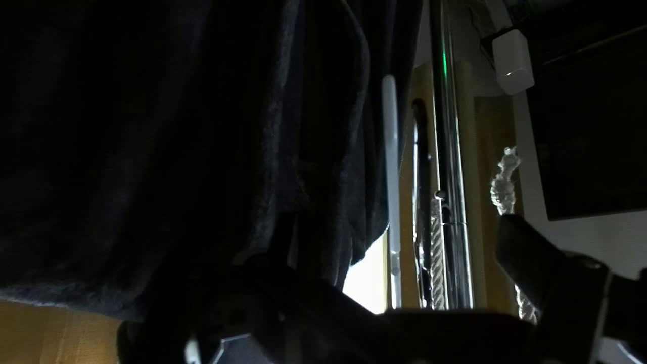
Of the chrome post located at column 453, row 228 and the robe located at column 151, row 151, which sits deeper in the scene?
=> chrome post
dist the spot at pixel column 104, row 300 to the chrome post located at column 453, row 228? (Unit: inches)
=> 11.8
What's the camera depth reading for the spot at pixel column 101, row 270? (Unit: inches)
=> 7.1
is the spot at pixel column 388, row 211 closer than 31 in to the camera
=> Yes
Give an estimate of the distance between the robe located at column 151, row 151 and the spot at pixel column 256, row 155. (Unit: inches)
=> 2.3
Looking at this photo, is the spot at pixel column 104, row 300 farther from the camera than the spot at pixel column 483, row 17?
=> No
